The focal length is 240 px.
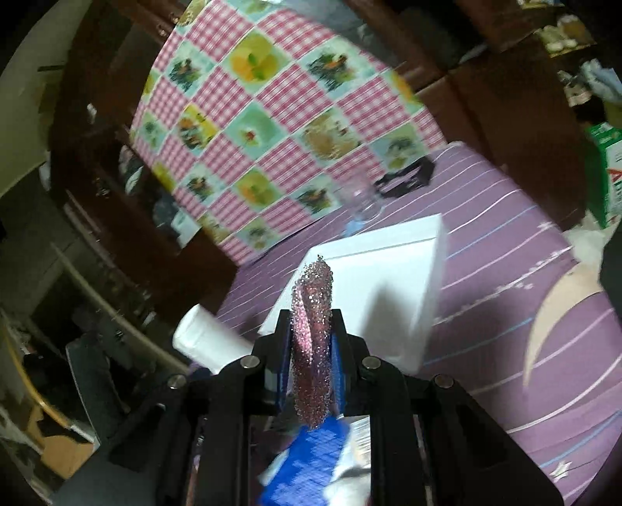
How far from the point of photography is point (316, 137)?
0.495 m

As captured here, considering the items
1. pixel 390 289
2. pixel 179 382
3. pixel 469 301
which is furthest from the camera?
pixel 390 289

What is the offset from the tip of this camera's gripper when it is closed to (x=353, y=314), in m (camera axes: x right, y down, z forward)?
(0.061, 0.042, 0.190)

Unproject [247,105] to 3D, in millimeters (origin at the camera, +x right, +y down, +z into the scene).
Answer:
(-134, -337, 447)

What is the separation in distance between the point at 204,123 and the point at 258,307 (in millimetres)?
478

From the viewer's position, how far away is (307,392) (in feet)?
0.305

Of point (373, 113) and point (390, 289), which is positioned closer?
point (390, 289)

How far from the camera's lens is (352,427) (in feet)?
0.568

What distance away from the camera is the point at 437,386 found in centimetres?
6.1

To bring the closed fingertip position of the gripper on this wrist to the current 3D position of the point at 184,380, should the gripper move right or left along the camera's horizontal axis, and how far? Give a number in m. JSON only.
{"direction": "left", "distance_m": 0.042}

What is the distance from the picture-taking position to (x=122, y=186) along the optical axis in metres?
0.818

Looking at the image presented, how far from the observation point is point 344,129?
18.68 inches

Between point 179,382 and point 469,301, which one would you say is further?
point 469,301

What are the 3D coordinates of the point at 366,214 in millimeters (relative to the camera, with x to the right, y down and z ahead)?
(118, -86, 470)

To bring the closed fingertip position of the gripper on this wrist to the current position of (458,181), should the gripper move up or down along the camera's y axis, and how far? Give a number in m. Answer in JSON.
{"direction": "up", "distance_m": 0.168}

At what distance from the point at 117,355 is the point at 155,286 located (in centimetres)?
273.0

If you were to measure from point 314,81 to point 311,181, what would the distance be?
25.7 centimetres

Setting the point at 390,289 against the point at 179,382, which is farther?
the point at 390,289

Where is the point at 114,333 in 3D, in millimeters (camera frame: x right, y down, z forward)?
(-2794, 1105, 2478)

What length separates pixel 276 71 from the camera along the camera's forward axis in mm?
380

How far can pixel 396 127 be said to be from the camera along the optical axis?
17.96 inches

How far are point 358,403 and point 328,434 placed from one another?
168 millimetres

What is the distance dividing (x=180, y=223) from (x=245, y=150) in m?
0.518

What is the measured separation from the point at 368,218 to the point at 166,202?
85.8 centimetres

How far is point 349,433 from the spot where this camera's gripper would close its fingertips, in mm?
134

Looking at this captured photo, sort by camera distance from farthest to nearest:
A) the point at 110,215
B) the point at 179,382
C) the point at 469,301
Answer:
the point at 110,215 → the point at 469,301 → the point at 179,382

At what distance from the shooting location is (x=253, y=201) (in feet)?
2.169
